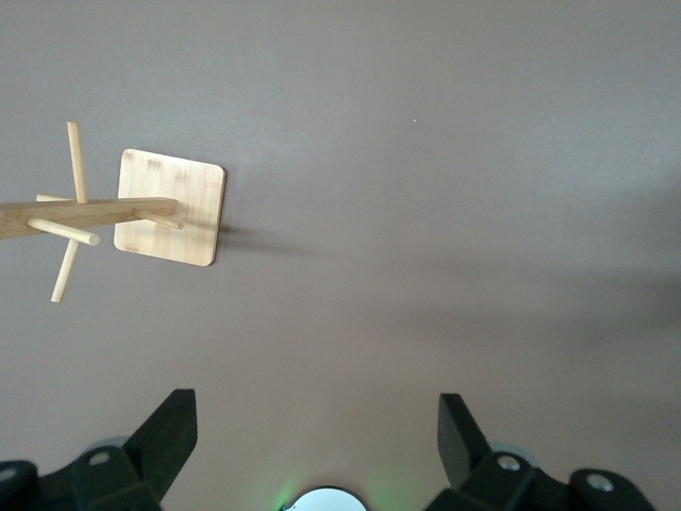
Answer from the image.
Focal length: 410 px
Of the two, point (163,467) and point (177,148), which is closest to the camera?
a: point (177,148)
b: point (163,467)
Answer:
b
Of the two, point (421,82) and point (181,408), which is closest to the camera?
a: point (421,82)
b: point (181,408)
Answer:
b
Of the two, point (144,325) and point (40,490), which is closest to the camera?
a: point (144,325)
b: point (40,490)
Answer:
b
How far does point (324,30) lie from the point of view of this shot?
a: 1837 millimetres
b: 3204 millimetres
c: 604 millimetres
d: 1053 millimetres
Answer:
c
